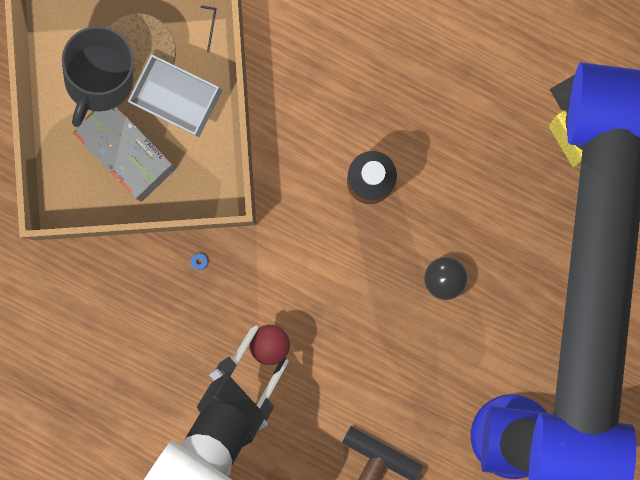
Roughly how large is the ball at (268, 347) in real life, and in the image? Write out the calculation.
Real size ~ 5.1 cm
Edge pixels: (259, 362), (281, 329)
Size in the image = sqrt((281 - 259)**2 + (362 - 329)**2) = 40 px
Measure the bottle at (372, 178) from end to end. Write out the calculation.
Real size ~ 6.7 cm
Edge pixels: (372, 151), (372, 203)
Size in the image = 203 - 151 = 52 px
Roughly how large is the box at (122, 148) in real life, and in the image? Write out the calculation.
Real size ~ 12.9 cm
Edge pixels: (90, 115), (158, 185)
Size in the image = sqrt((158 - 90)**2 + (185 - 115)**2) = 98 px
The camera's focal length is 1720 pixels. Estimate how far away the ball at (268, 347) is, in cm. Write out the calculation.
Distance = focal length * real size / size in the image = 1720 * 5.1 / 40 = 219.3 cm
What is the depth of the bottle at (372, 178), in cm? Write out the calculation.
Distance = focal length * real size / size in the image = 1720 * 6.7 / 52 = 221.6 cm
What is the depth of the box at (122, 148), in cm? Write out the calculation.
Distance = focal length * real size / size in the image = 1720 * 12.9 / 98 = 226.4 cm
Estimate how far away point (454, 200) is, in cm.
232.7
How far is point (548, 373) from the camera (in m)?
2.319
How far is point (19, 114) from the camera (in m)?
2.222
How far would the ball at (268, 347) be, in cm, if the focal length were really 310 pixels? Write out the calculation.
Distance = focal length * real size / size in the image = 310 * 5.1 / 40 = 39.5 cm
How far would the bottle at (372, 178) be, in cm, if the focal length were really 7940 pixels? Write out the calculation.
Distance = focal length * real size / size in the image = 7940 * 6.7 / 52 = 1023.0 cm
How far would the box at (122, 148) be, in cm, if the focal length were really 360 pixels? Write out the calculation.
Distance = focal length * real size / size in the image = 360 * 12.9 / 98 = 47.4 cm
